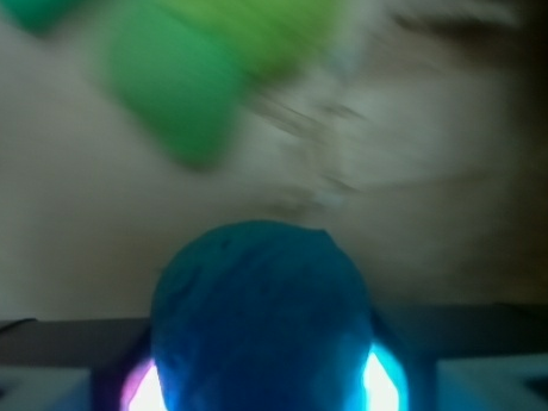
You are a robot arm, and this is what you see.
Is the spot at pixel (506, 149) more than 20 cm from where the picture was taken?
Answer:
No.
